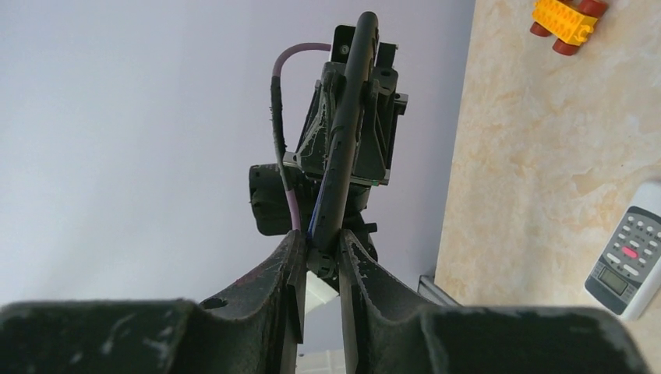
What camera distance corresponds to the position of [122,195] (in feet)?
2.253

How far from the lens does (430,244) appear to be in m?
0.786

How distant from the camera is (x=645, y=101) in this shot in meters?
0.337

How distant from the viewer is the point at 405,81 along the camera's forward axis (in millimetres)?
744

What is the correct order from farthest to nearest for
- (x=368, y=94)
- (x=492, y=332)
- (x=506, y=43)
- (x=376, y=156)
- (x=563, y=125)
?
(x=506, y=43)
(x=563, y=125)
(x=376, y=156)
(x=368, y=94)
(x=492, y=332)

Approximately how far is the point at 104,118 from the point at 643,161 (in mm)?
841

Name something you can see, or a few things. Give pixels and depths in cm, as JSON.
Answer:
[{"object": "yellow brick", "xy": [565, 20], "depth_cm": 41.2}, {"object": "remote control", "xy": [628, 253], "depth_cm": 32.0}]

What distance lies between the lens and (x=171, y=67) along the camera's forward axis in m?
0.674

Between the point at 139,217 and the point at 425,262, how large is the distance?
635 mm

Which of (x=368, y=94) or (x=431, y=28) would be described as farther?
(x=431, y=28)

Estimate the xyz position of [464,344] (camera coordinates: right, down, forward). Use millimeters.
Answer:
(12, 14, 31)

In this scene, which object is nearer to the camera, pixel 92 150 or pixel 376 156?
pixel 376 156

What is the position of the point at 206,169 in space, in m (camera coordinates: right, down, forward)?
(-0.260, -0.041, 0.703)

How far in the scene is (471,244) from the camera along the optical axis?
0.607 m

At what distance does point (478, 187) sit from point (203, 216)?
0.549 metres

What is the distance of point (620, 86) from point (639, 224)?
0.514 ft

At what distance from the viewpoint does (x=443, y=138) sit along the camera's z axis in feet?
2.511

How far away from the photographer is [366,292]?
0.080 meters
